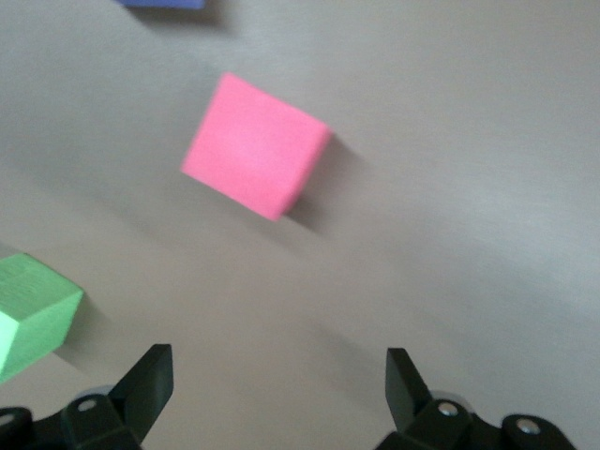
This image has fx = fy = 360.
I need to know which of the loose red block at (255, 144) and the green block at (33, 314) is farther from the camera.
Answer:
the green block
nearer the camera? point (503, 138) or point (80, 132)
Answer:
point (503, 138)
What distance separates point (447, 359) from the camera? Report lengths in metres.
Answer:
0.271 m
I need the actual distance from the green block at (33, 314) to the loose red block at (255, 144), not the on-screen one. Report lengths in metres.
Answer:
0.204 m
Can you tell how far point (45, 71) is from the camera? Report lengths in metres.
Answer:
0.261 m
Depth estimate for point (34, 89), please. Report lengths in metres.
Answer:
0.265 m
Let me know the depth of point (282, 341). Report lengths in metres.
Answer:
0.284 m
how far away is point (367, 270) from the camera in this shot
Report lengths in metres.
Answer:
0.263 m
